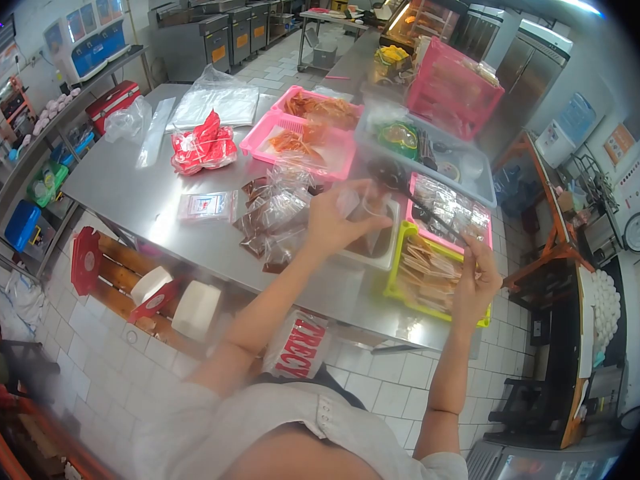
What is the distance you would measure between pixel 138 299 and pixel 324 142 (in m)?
0.85

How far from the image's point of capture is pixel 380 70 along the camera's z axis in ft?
3.50

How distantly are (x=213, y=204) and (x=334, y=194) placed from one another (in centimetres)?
38.0

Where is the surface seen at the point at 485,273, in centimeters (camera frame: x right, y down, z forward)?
(19.9, 3.8, 24.6)

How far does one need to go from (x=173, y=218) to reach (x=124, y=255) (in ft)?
1.84

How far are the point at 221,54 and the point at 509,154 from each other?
8.694ft

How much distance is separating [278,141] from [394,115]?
370mm

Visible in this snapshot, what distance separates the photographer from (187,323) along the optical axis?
2.228 feet

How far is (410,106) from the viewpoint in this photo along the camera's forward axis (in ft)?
2.55

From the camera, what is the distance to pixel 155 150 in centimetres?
61.4

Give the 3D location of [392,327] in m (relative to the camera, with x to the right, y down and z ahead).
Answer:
(0.165, 0.193, 0.510)

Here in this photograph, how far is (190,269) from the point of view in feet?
2.77

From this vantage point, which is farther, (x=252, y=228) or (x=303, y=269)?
(x=252, y=228)

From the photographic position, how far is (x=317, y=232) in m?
0.31

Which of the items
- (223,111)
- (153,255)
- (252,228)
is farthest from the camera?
(153,255)

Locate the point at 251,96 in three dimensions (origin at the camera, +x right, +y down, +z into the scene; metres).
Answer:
(-0.242, -0.531, 0.771)

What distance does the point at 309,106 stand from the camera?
0.75m

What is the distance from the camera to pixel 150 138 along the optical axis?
627mm

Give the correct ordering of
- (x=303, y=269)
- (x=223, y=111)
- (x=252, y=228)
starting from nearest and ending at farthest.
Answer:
(x=303, y=269)
(x=252, y=228)
(x=223, y=111)

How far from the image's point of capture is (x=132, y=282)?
2.542ft

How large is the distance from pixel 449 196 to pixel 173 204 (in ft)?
2.49

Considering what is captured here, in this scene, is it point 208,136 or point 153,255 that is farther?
point 153,255
